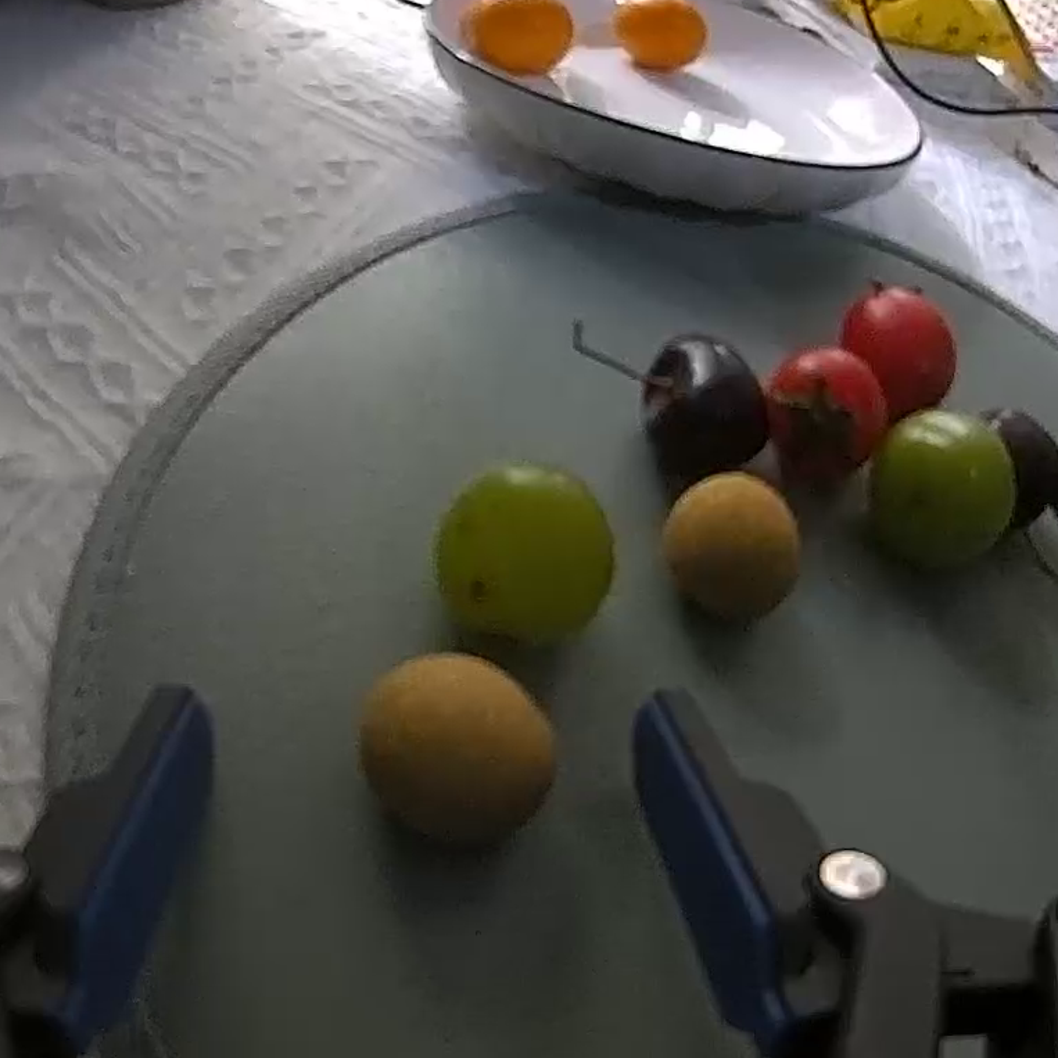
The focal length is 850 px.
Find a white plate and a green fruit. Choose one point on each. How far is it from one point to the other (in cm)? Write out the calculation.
White plate: at (770, 121), depth ≈ 27.5 cm
Green fruit: at (524, 541), depth ≈ 12.7 cm
Offset in the image plane ≈ 18.6 cm
Depth offset = 27.5 − 12.7 = 14.8 cm
Total distance = √(offset in the image plane² + depth offset²) = √(18.6² + 14.8²) = 23.8 cm
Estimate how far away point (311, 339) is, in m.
0.185
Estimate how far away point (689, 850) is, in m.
0.091
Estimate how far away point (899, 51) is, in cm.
33.1
